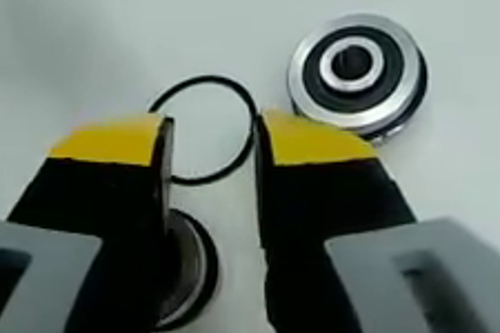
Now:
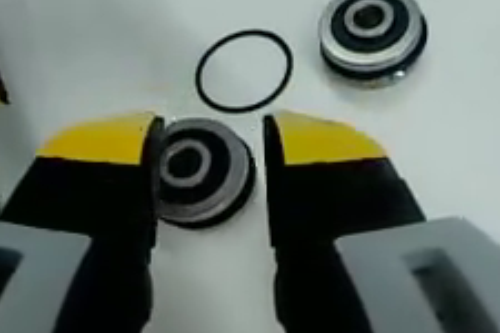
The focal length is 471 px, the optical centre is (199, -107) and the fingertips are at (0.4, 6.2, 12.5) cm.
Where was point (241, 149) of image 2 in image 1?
[196, 236]
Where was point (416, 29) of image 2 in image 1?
[414, 76]
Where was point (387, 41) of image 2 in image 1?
[378, 95]
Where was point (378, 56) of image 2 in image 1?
[368, 116]
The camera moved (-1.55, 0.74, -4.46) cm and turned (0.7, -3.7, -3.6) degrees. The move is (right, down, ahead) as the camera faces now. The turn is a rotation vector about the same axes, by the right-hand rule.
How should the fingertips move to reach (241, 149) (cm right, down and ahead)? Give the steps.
In image 1: (196, 236)
Lens distortion: too large to triangulate
Estimated depth ~ 14.7 cm
Right of the camera ~ 1.4 cm
Down from the camera ~ 9.0 cm
Offset = (right, down, depth) - fingertips = (1.4, 9.0, 14.7) - (0.4, 6.2, 12.5) = (1.0, 2.8, 2.2) cm
Would the fingertips close on that exact spot? no
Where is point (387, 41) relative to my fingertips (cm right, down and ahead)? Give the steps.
In image 1: (378, 95)
Lens distortion: too large to triangulate
Estimated depth ~ 16.1 cm
Right of the camera ~ 7.1 cm
Down from the camera ~ 5.5 cm
Offset = (right, down, depth) - fingertips = (7.1, 5.5, 16.1) - (0.4, 6.2, 12.5) = (6.7, -0.7, 3.6) cm
Would the fingertips close on that exact spot? no
